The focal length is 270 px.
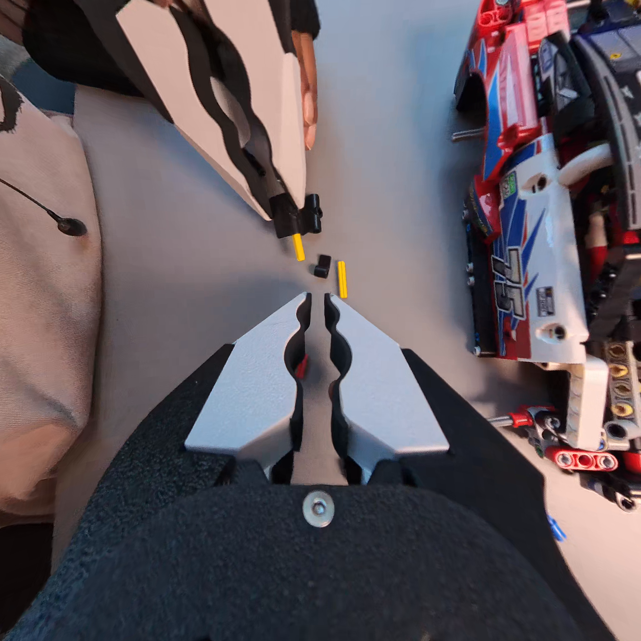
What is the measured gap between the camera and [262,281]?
7.25 inches

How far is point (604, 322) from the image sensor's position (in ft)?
0.333

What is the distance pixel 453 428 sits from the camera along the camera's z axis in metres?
0.068

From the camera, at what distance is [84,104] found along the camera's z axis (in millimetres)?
227

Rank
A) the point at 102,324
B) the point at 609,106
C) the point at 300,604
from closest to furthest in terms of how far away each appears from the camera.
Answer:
1. the point at 300,604
2. the point at 609,106
3. the point at 102,324

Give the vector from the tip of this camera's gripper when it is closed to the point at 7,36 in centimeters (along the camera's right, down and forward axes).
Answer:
(-28.2, -24.2, 9.0)

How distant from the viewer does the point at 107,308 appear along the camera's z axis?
0.672 feet

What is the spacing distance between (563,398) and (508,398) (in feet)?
0.081

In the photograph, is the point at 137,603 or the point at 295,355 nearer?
the point at 137,603

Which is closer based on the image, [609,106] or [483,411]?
[609,106]

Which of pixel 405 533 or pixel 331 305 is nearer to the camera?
pixel 405 533

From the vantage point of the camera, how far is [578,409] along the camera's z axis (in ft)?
0.374

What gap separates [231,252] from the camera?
190 mm

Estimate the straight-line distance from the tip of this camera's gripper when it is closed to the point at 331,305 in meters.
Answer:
0.031

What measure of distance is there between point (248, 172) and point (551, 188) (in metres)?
0.143

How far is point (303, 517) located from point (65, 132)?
31.7 cm

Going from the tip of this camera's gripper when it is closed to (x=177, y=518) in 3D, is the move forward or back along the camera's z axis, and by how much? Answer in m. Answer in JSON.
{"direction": "back", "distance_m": 0.104}

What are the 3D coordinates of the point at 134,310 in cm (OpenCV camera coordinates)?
(-13.9, -0.7, 20.0)

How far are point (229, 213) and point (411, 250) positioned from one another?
0.129 meters

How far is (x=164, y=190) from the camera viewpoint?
20.5cm

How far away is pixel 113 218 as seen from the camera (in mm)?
212

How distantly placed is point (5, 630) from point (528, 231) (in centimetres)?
54.8

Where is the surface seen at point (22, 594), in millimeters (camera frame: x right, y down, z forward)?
(-287, 263, 259)

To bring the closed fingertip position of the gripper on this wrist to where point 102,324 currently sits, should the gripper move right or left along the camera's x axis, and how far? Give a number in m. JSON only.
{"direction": "left", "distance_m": 0.165}

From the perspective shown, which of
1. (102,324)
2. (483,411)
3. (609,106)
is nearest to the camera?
(609,106)

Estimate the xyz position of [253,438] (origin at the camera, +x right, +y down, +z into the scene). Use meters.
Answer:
(-0.016, 0.029, 0.065)

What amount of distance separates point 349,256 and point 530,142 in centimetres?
10.0
